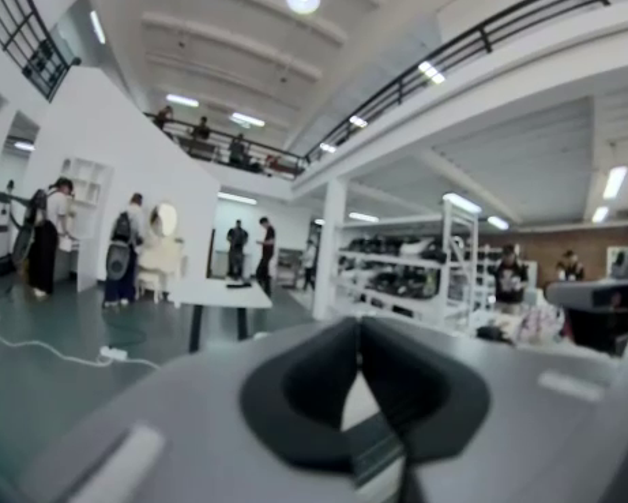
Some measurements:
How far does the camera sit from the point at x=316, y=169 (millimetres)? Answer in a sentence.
The camera sees the point at x=316, y=169 at a depth of 3650 mm.
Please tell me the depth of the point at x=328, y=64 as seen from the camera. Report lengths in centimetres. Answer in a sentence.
From the viewpoint of this photo, the point at x=328, y=64 is 388.5 cm away.
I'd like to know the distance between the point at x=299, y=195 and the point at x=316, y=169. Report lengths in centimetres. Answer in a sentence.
distance from the point at x=299, y=195 to the point at x=316, y=169 is roughly 109.3 cm
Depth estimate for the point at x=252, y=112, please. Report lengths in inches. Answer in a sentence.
The range from the camera to the point at x=252, y=112 is 212.7 in.
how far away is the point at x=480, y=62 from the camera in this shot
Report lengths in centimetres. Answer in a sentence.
The range from the camera to the point at x=480, y=62 is 84.1 cm.
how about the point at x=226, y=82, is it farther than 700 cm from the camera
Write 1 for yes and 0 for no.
0
